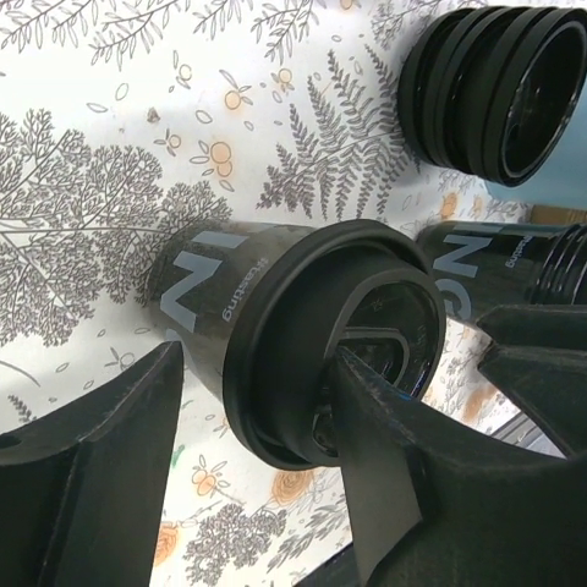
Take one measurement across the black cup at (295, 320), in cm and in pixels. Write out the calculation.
Real size ≈ 8.4 cm
Edge pixels: (206, 385), (409, 238)
Size in pixels = √((409 - 206)² + (385 - 238)²) = 251 px
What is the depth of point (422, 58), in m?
0.266
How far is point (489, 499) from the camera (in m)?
0.048
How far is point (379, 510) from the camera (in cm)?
8.6
